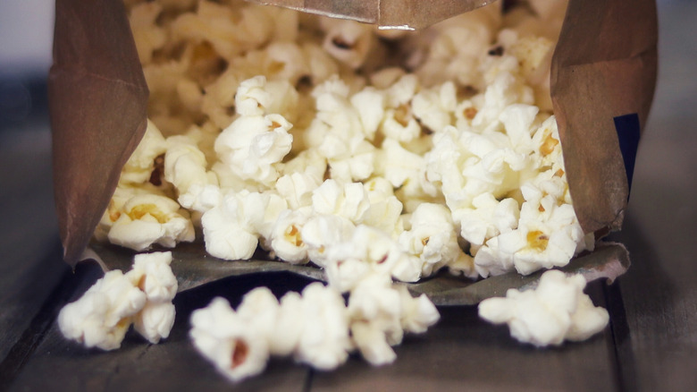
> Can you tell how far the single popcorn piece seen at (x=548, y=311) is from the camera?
about 24.7 centimeters
